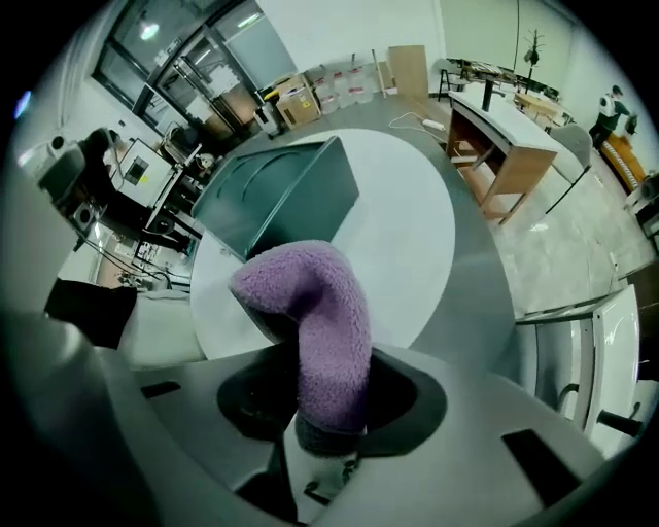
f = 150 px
Prompt: Give the depth of point (415,154) relative to the camera. Use centimeters. Answer in a sentence.
Response: The range from the camera to point (415,154) is 18.1 centimetres.

Prompt: Which object, point (357,320) or point (457,335), has more distance to the camera? Answer in a sentence.
Response: Ranking point (357,320) and point (457,335) by depth, the farther comes out as point (457,335).

Prompt: Can you tell if point (384,306) is closer to the camera than the cloth at (314,318)? Yes or no?
Response: no

Prompt: Which object, point (241,347) or point (464,215), has more distance to the camera? Answer in a sentence.
Response: Of the two, point (241,347) and point (464,215), the farther is point (464,215).

Prompt: Let me know whether point (319,121) is farther from the camera than 300 centimetres. Yes or no?
Response: no

Prompt: Distance between the cloth at (314,318) and point (241,347) please
Use centimeters. Answer in a sentence.
Response: Point (241,347) lies at a distance from the cloth at (314,318) of about 16.5 centimetres.

